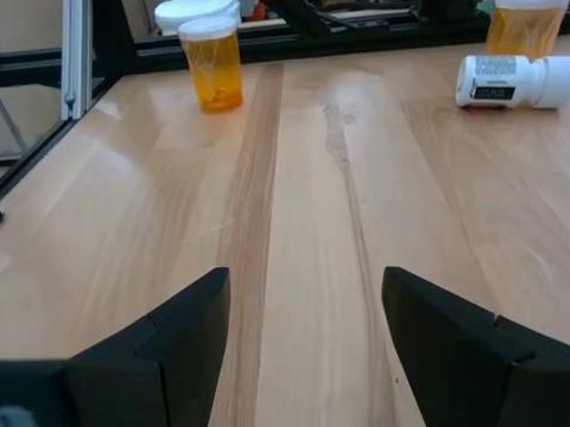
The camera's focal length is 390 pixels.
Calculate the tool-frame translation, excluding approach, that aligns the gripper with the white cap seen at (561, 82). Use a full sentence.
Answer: In gripper coordinates, pointing the fingers straight at the white cap seen at (561, 82) calls for a shift of 7.1 inches right and 1.9 inches up.
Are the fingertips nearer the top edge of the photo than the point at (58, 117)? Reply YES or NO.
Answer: NO.
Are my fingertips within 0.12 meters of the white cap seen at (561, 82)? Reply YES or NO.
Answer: NO
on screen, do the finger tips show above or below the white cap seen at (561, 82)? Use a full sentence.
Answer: In the picture, the finger tips are below the white cap seen at (561, 82).
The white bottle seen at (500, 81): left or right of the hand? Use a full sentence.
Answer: To line up with the white bottle seen at (500, 81), the gripper must shift right.
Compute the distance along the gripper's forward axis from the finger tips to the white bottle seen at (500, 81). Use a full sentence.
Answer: The approach depth from the fingertips to the white bottle seen at (500, 81) is about 7.0 inches.
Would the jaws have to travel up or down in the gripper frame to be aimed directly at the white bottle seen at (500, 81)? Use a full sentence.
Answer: For pointing at the white bottle seen at (500, 81), the required vertical shift in the tool frame is up.
